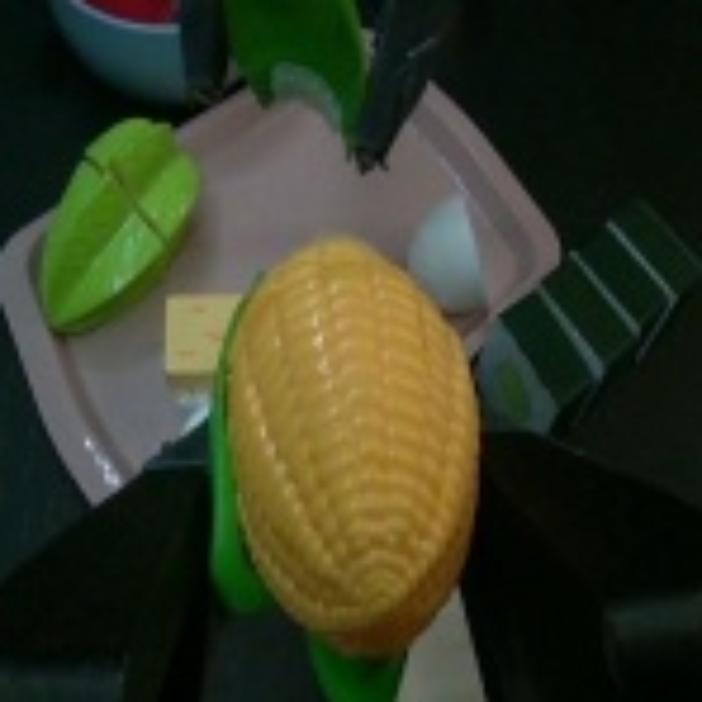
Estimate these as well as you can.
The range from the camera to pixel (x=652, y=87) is 418 mm.
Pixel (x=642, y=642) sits 74 mm from the camera.
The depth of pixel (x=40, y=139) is 338 mm.
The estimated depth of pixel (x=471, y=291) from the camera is 315 mm.
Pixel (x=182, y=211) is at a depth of 293 mm.
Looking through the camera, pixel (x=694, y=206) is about 383 mm away.
